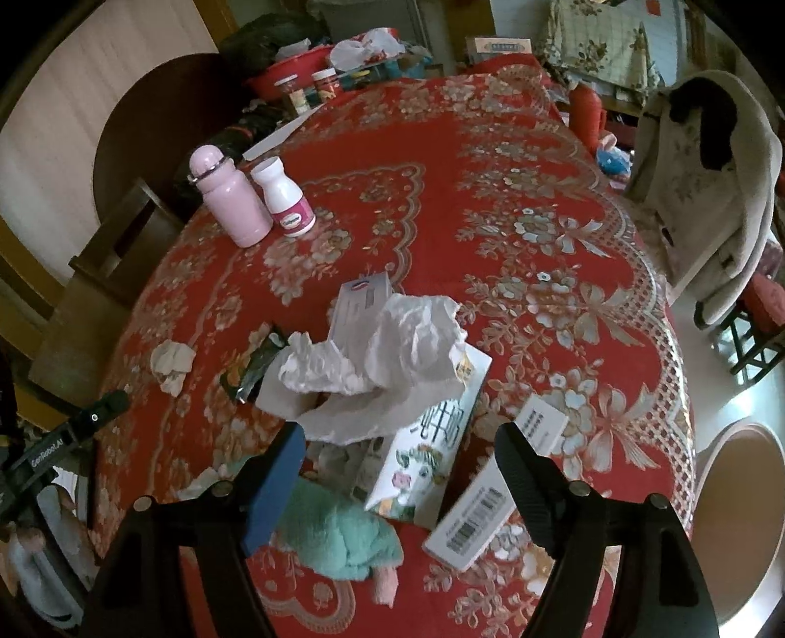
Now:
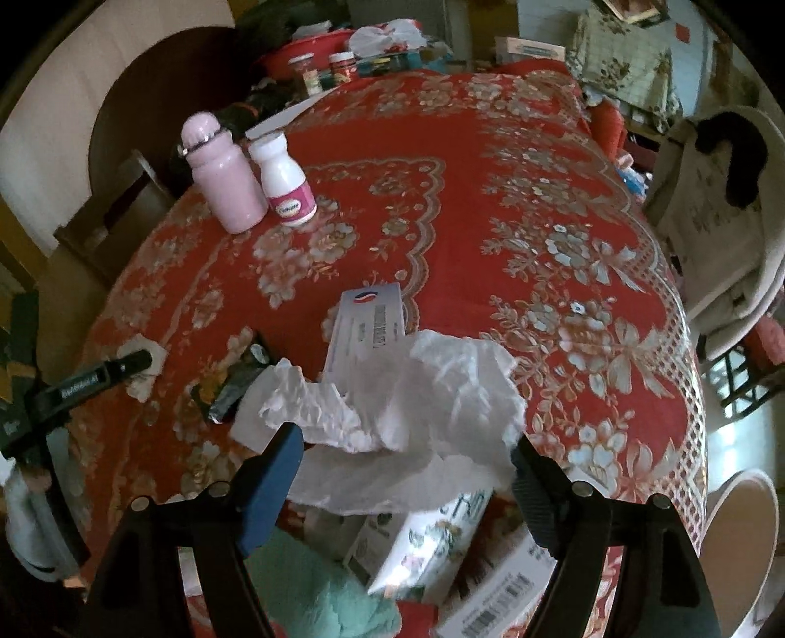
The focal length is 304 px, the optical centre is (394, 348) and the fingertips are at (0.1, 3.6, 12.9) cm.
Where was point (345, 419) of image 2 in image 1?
[342, 366]
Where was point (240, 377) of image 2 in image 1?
[261, 360]
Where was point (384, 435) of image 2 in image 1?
[371, 374]
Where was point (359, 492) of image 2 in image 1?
[357, 426]
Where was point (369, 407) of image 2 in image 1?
[359, 355]
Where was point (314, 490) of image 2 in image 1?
[323, 430]
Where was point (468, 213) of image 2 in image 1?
[445, 208]
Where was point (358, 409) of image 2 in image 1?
[352, 359]
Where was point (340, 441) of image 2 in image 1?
[339, 385]
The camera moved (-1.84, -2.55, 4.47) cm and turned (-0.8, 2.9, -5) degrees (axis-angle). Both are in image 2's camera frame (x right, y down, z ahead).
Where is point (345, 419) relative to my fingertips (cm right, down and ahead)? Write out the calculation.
Match in image 1: (342, 366)
Lens distortion: small
Corrected for the turn = (342, 366) rotated by (0.8, -2.9, 5) degrees = (325, 357)
Shift in y = 357 - 419 = -62 px
Pixels from centre = 357 - 348 = 9 px
Depth = (focal length · move down - pixels from centre · move ahead) / shift = (304 · (-2.55) - 9 · 4.47) / (-62) = (-775.2 - 40.23) / (-62) = -815.43 / (-62) = 13.2 cm
Right of the camera = (x - centre x) · depth / focal length = (345 - 394) · 13.2 / 304 = -2.1 cm
Down from the camera = (y - centre y) · depth / focal length = (419 - 348) · 13.2 / 304 = 3.1 cm
From the fingertips = (right, down, depth) - fingertips = (-2.1, 3.1, 13.2) - (0.1, 3.6, 12.9) = (-2.2, -0.5, 0.3) cm
Would closing now pinch that exact spot? maybe
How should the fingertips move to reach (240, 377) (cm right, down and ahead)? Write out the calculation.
Match in image 1: (261, 360)
Lens distortion: too large to triangulate
Estimated depth ≈ 19.8 cm
Right of the camera ≈ -11.2 cm
Down from the camera ≈ 2.1 cm
From the fingertips = (right, down, depth) - fingertips = (-11.2, 2.1, 19.8) - (0.1, 3.6, 12.9) = (-11.3, -1.5, 6.9) cm
Would closing now pinch that exact spot? no
